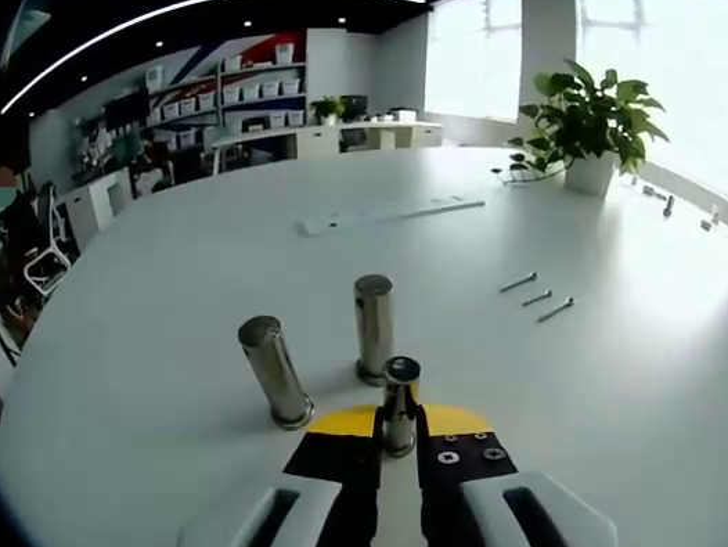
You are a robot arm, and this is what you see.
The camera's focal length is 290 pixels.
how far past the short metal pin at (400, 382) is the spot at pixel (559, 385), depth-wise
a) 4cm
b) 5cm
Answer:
b) 5cm
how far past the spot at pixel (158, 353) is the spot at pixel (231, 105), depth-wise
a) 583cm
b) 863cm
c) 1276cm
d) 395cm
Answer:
d) 395cm
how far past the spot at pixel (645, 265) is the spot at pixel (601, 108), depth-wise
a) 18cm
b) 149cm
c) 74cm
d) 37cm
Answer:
a) 18cm
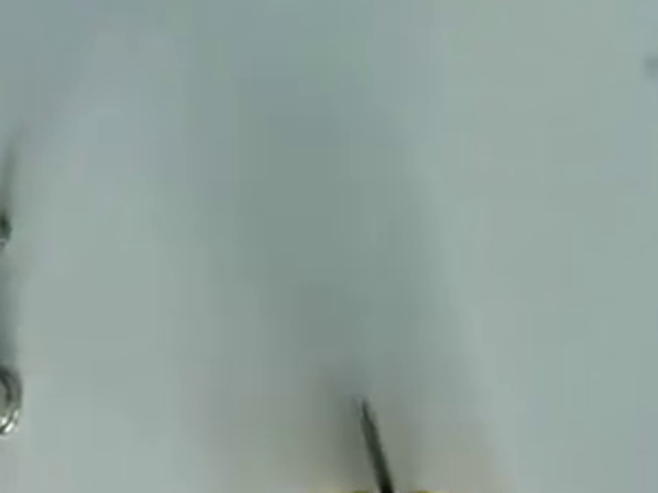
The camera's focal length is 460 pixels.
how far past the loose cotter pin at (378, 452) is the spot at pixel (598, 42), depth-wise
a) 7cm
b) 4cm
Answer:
a) 7cm
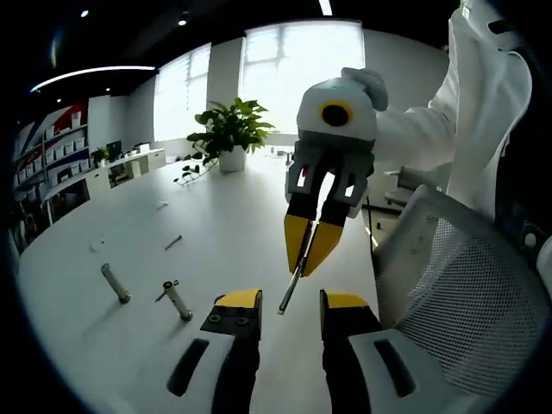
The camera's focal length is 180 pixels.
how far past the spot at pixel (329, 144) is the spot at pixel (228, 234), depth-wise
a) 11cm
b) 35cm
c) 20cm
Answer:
c) 20cm
